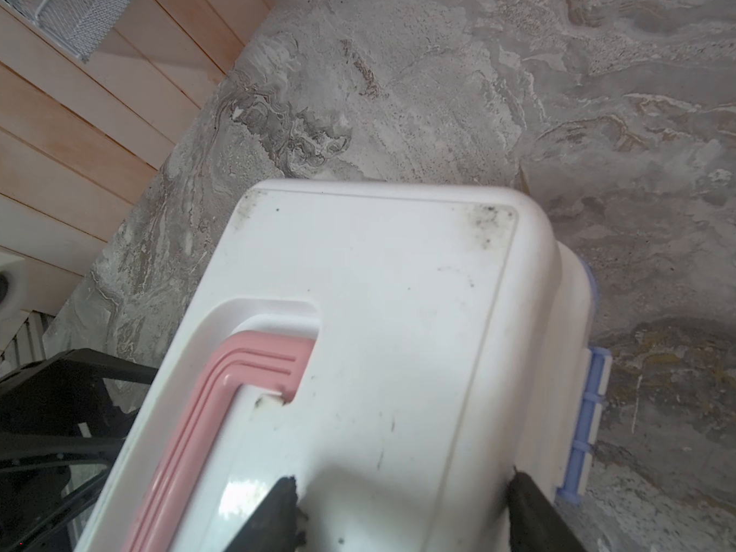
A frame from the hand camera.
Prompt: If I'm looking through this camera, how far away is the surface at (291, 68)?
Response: around 18.5 inches

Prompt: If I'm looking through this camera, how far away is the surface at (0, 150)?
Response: around 20.3 inches

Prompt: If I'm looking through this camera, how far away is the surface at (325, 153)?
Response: around 14.5 inches

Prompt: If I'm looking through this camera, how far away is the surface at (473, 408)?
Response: around 3.2 inches

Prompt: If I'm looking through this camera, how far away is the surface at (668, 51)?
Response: around 8.7 inches

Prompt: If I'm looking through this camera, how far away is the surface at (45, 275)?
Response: around 23.6 inches

